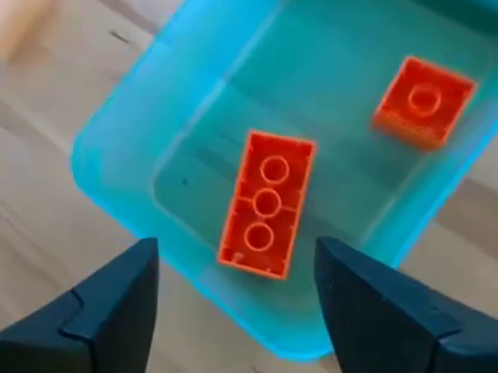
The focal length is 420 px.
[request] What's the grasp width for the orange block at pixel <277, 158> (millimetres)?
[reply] 31 millimetres
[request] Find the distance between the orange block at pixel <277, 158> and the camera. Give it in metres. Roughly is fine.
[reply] 0.20 metres
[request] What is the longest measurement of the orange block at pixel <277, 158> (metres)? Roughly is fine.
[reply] 0.06 metres
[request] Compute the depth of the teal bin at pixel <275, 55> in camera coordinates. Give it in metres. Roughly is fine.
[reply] 0.23 metres
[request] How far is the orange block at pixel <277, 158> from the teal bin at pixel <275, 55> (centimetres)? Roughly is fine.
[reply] 7 centimetres
